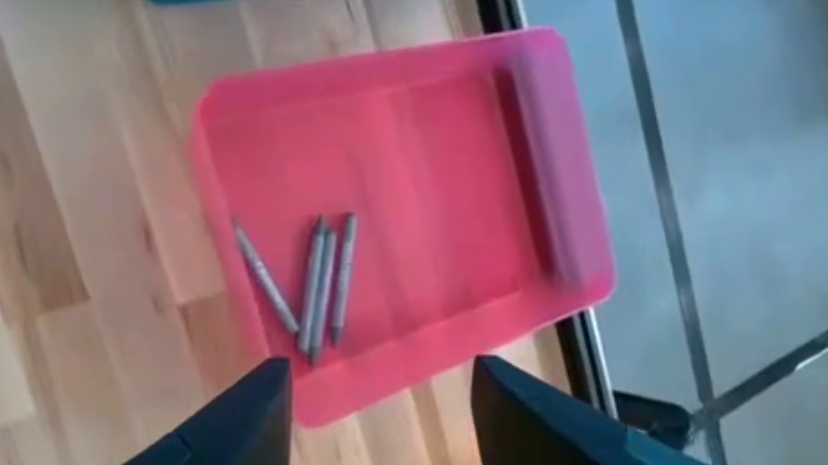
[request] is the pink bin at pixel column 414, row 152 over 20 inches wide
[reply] no
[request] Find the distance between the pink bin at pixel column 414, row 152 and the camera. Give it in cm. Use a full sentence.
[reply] The z-distance from the camera to the pink bin at pixel column 414, row 152 is 41 centimetres.
